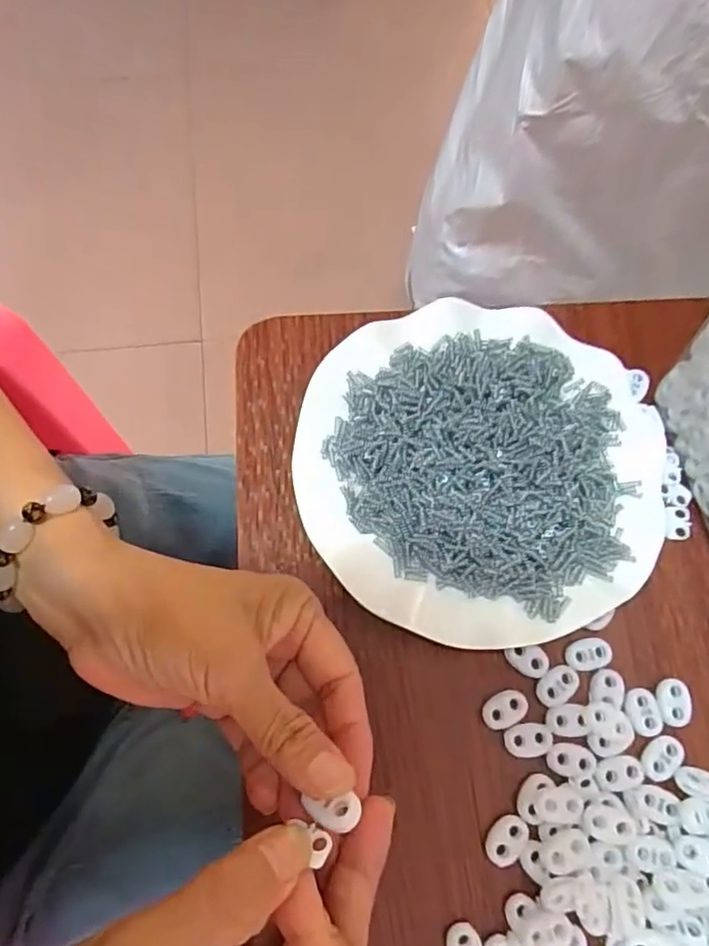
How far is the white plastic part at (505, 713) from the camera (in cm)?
28.2
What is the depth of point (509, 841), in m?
0.26
